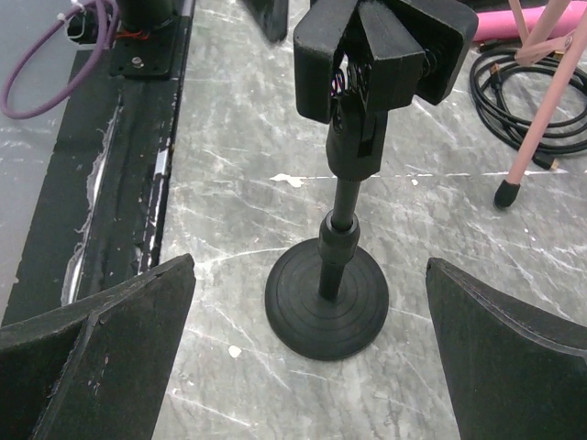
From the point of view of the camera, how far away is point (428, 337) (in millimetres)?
340

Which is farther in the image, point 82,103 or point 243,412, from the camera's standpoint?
point 82,103

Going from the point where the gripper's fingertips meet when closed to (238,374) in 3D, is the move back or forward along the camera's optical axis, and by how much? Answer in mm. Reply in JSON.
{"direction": "forward", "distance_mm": 181}

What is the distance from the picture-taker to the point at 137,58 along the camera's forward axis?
0.476 m

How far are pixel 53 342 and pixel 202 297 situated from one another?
29.0cm

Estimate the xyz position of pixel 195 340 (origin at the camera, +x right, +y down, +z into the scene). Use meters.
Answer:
(-0.082, 0.102, 0.344)

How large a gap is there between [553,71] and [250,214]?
0.426 metres

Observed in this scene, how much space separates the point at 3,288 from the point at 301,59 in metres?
0.381

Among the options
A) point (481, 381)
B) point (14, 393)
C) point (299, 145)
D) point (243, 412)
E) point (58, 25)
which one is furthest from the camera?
point (58, 25)

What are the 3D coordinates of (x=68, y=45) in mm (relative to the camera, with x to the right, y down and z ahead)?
(-276, -215, 506)

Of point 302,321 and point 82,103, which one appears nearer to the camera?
point 302,321

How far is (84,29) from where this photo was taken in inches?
20.19

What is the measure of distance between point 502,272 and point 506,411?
32.4 centimetres

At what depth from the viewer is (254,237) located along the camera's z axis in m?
0.387

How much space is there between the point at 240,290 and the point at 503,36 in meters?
0.462

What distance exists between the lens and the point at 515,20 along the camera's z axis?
1.443 feet

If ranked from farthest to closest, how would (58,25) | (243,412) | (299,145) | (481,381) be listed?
(58,25) → (299,145) → (243,412) → (481,381)

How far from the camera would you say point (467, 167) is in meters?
0.420

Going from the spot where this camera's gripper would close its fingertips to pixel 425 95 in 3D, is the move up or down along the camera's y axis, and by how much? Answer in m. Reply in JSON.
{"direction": "up", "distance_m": 0.057}

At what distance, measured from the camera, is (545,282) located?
1.181 ft

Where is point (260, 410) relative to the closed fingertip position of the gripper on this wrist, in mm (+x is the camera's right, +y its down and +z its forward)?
(-31, 133, 168)

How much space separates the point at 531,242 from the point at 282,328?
0.851 feet

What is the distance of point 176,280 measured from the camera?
0.445 ft

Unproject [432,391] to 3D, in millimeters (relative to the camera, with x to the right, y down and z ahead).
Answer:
(115, 142, 320)

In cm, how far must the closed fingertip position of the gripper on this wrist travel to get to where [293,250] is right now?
22.4

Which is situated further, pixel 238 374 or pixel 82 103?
pixel 82 103

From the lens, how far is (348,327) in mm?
333
